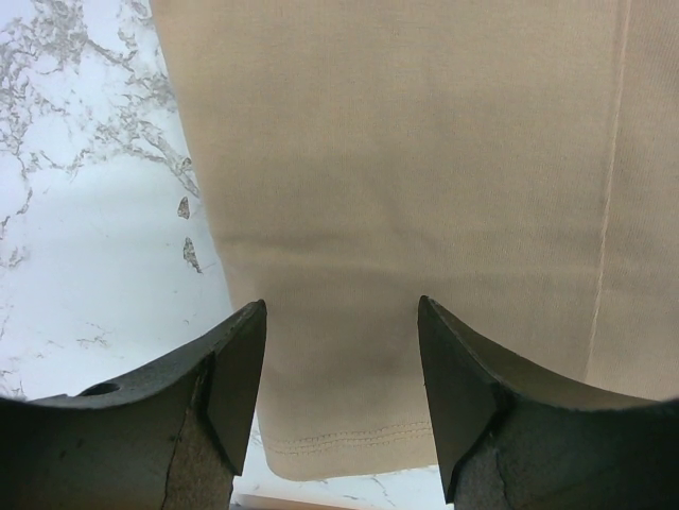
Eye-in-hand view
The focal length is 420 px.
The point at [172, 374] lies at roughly 8.3 centimetres from the camera.
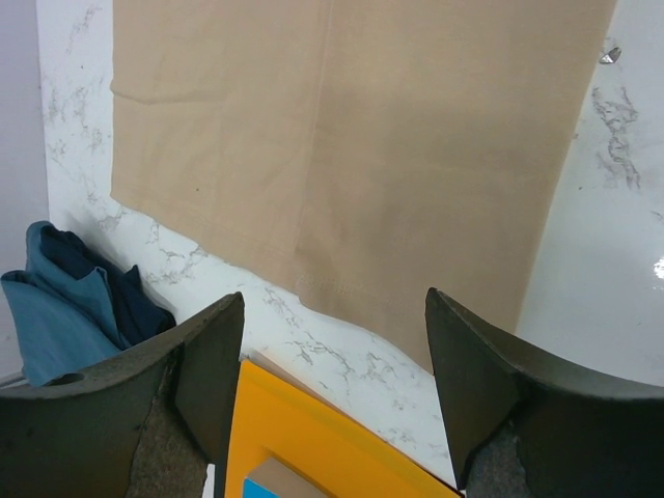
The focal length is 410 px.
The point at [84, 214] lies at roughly 43.9 centimetres from the camera.
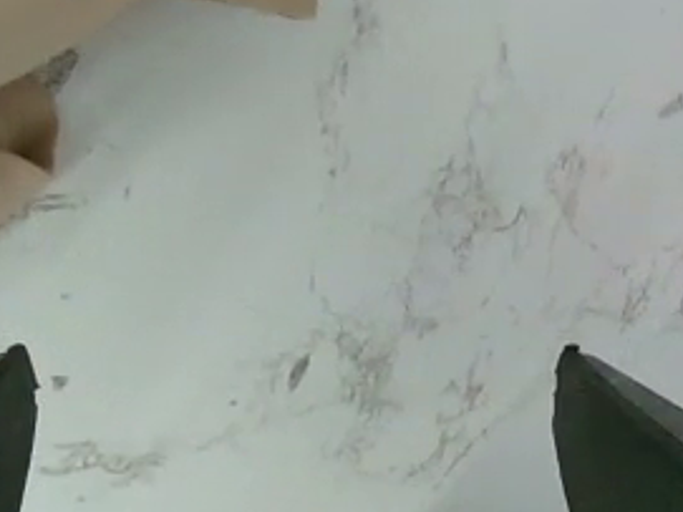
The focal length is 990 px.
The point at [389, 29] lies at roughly 32.0 centimetres from the camera.
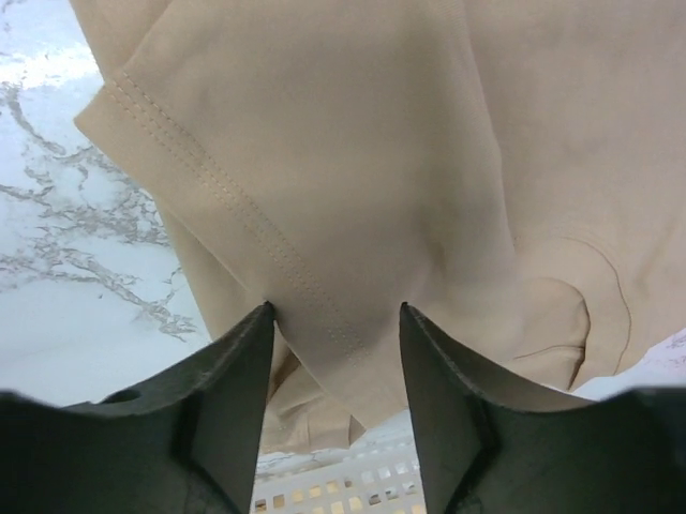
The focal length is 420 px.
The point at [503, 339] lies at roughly 21.8 centimetres from the camera.
